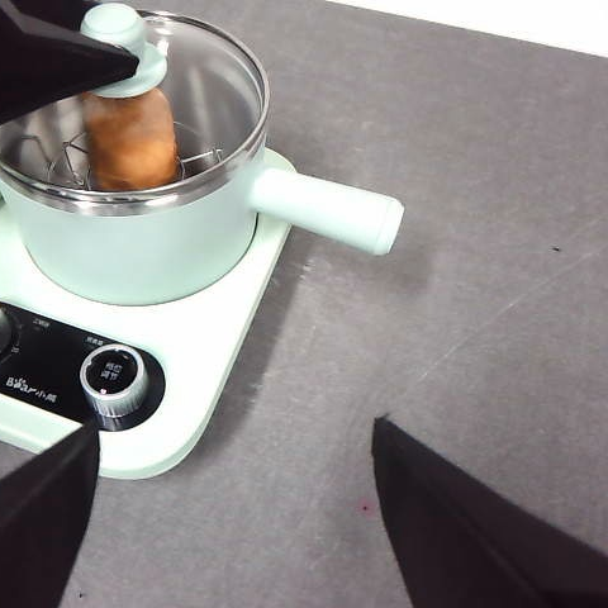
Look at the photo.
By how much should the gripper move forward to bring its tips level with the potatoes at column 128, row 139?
About 0.209 metres

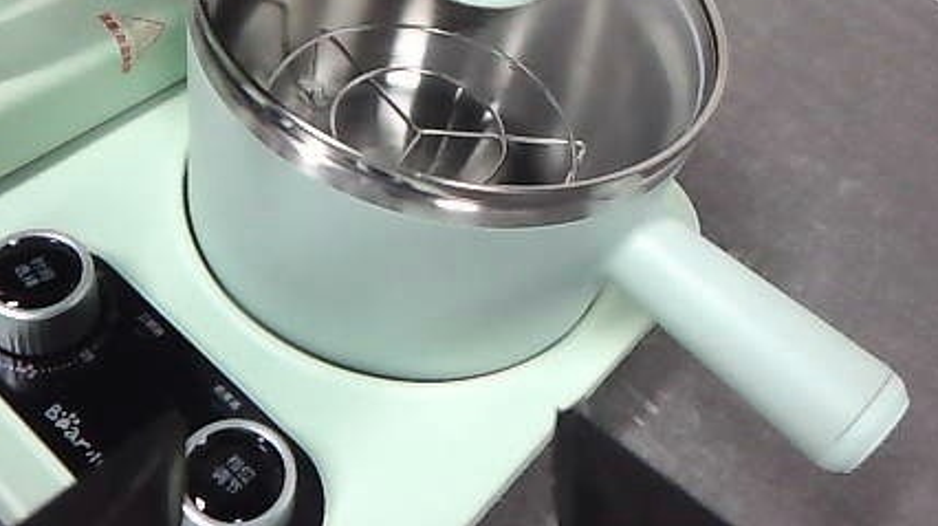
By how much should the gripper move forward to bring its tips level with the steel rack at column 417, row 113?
About 0.234 metres

